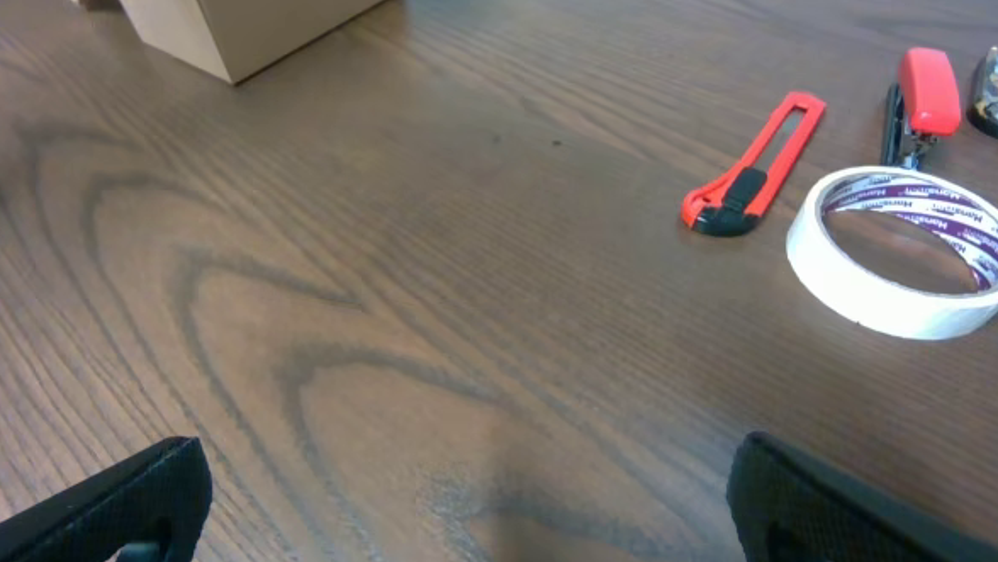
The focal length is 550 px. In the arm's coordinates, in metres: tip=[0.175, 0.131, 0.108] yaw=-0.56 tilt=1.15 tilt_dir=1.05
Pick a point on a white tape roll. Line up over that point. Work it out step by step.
White tape roll: pixel (902, 311)
Where the gripper would land: below the picture
Offset right in the picture ≈ 0.179 m
Offset up in the picture ≈ 0.108 m
Picture right, in the arm's axes = (cos(yaw), sin(yaw)) = (cos(-0.56), sin(-0.56)) = (0.847, -0.531)
Picture up, in the arm's axes = (-sin(yaw), cos(yaw)) = (0.531, 0.847)
Move = offset right × picture right + offset up × picture up = 0.179 × (0.847, -0.531) + 0.108 × (0.531, 0.847) = (0.209, -0.004) m
New position = tip + move = (0.175, 0.131) + (0.209, -0.004) = (0.384, 0.127) m
Distance to move = √(0.209² + (-0.004)²) = 0.209 m
Lined up before the move (within 0.02 m)? 0.209 ≥ 0.02, so no
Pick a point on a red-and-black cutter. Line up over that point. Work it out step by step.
Red-and-black cutter: pixel (725, 207)
Where the gripper would land: below the picture
Offset right in the picture ≈ 0.126 m
Offset up in the picture ≈ 0.179 m
Picture right, in the arm's axes = (cos(yaw), sin(yaw)) = (cos(-0.56), sin(-0.56)) = (0.847, -0.531)
Picture up, in the arm's axes = (-sin(yaw), cos(yaw)) = (0.531, 0.847)
Move = offset right × picture right + offset up × picture up = 0.126 × (0.847, -0.531) + 0.179 × (0.531, 0.847) = (0.202, 0.085) m
New position = tip + move = (0.175, 0.131) + (0.202, 0.085) = (0.377, 0.216) m
Distance to move = √(0.202² + 0.085²) = 0.219 m
Lined up before the move (within 0.02 m)? 0.219 ≥ 0.02, so no
